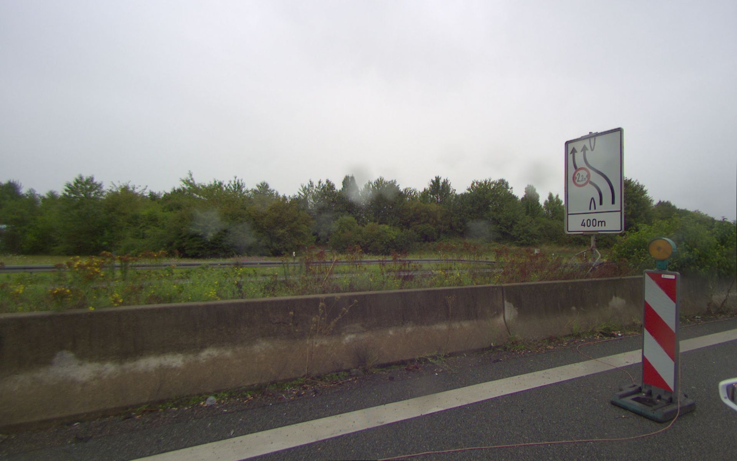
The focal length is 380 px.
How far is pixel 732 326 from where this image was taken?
253 inches

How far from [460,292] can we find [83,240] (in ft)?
143

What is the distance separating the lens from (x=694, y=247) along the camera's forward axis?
24.7 ft

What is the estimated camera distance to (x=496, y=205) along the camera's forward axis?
208 ft

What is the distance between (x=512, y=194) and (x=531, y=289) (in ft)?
213

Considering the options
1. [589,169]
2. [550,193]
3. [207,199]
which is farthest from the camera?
[207,199]

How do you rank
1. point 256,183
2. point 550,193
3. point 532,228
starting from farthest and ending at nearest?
1. point 256,183
2. point 532,228
3. point 550,193

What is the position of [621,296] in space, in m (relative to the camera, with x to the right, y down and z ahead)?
(2.38, 0.58, 3.60)

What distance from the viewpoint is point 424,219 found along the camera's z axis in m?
66.9

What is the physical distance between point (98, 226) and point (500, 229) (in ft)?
179

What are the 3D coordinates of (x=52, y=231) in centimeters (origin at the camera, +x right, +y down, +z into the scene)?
(-3188, -20, 3783)

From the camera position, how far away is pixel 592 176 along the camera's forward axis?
7956 millimetres

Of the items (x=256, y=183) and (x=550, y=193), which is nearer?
(x=550, y=193)

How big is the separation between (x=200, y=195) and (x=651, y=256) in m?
37.6

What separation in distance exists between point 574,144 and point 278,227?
2839cm

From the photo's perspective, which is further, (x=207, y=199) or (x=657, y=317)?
(x=207, y=199)

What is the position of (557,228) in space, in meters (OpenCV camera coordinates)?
(4.19, -0.10, 8.51)

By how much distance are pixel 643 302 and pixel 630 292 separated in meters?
0.14

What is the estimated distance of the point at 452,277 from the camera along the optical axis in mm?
5252

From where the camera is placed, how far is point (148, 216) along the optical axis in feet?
121

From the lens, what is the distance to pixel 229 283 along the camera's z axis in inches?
183

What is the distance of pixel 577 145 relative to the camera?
27.1ft

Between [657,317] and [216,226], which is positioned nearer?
[657,317]
